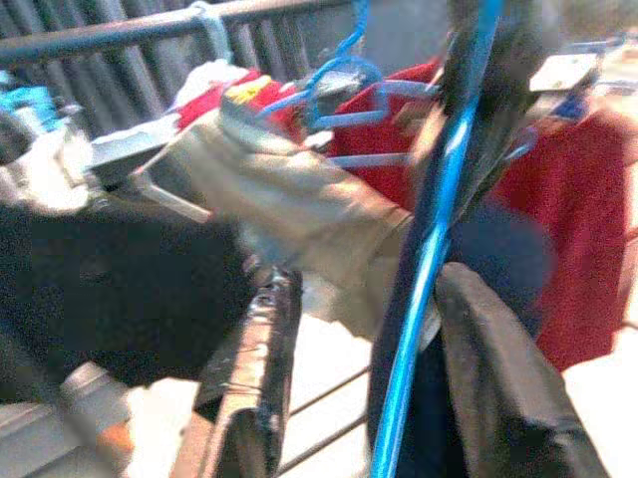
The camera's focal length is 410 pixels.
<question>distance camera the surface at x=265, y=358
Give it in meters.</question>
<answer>0.071 m</answer>
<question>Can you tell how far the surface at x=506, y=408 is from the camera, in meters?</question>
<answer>0.064 m</answer>
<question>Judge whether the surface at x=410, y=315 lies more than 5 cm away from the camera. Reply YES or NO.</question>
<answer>YES</answer>
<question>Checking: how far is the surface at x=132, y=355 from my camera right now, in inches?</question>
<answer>11.5 in</answer>
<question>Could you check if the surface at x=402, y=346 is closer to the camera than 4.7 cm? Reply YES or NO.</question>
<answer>NO</answer>
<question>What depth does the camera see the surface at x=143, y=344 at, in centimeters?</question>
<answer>29.1 cm</answer>
